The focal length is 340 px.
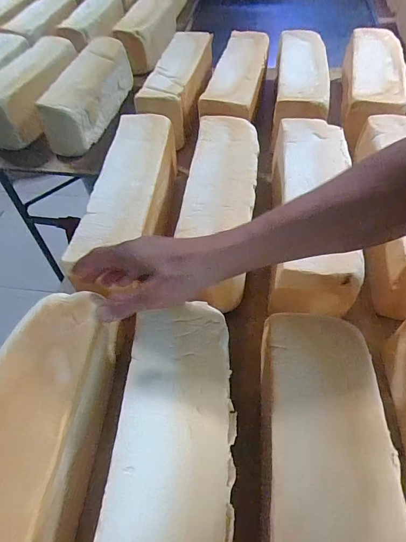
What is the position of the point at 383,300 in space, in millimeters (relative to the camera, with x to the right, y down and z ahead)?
(229, 37, 434)

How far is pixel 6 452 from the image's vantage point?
0.955 ft

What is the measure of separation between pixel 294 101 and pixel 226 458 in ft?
1.901

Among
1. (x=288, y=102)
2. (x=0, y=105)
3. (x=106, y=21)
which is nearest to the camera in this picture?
(x=288, y=102)

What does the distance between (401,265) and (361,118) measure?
35.2cm

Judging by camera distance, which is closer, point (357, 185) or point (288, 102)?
point (357, 185)

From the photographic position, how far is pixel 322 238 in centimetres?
31.1

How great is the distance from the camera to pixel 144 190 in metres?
0.491

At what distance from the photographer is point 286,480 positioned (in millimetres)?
268

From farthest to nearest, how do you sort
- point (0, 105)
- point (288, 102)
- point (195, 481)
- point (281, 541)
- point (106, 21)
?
point (106, 21) → point (0, 105) → point (288, 102) → point (195, 481) → point (281, 541)

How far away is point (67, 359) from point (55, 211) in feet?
3.078

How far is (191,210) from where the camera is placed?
0.456m

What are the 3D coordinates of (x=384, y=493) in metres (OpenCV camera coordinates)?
(0.138, 0.169, 0.259)

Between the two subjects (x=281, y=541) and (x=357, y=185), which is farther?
(x=357, y=185)

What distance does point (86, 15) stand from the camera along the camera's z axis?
111.3 centimetres

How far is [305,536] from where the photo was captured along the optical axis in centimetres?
24.6

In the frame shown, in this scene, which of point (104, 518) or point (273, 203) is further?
point (273, 203)

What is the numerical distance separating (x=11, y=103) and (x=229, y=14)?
110.3 cm

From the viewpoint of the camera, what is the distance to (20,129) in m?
0.742

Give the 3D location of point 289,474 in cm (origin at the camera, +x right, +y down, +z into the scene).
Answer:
(6.9, 16.1, 27.0)

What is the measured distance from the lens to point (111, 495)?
0.269 m

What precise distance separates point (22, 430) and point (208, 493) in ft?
0.558

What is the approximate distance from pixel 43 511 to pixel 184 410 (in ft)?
0.434
